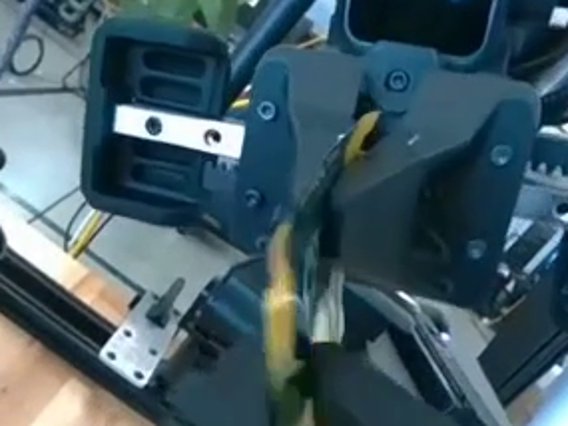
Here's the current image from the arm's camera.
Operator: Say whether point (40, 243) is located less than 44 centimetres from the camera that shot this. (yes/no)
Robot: no
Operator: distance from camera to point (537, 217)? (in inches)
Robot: 7 inches
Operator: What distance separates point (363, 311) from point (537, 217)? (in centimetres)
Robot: 75 centimetres
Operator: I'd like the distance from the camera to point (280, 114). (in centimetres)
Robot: 18 centimetres
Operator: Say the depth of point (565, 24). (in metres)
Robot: 0.24 metres
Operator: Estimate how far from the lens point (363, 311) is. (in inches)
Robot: 36 inches
